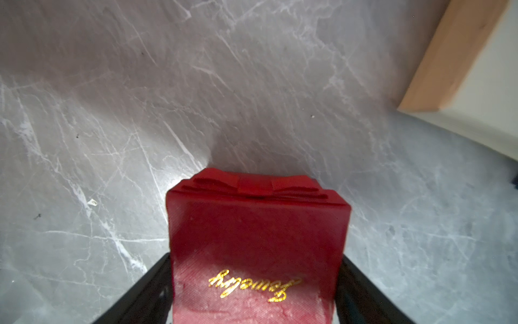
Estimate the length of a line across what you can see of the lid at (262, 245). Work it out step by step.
Real size ~ 8.0 cm
Edges: (169, 245), (344, 245)
Size in the image = 344 - 169 = 175 px
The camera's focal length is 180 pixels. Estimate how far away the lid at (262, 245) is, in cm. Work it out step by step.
Distance = focal length * real size / size in the image = 180 * 8.0 / 175 = 8.2 cm
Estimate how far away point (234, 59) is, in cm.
11.8
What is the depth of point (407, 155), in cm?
12.1
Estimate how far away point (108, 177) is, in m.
0.142
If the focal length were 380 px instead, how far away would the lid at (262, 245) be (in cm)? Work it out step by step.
Distance = focal length * real size / size in the image = 380 * 8.0 / 175 = 17.4 cm
